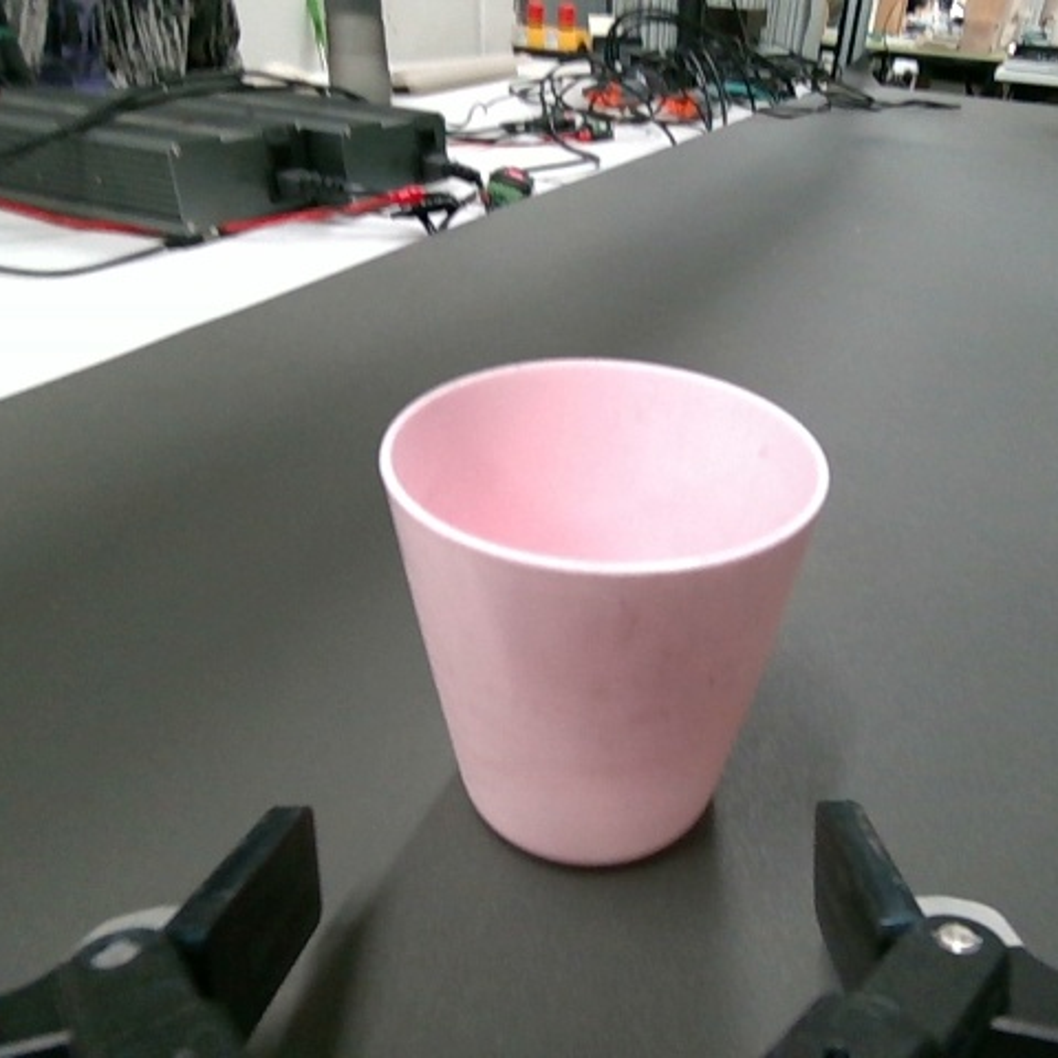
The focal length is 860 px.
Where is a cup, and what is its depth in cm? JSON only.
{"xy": [600, 607], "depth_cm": 12.1}
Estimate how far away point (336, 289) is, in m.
0.463
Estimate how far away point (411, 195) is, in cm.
57.5
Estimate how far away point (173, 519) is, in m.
0.267
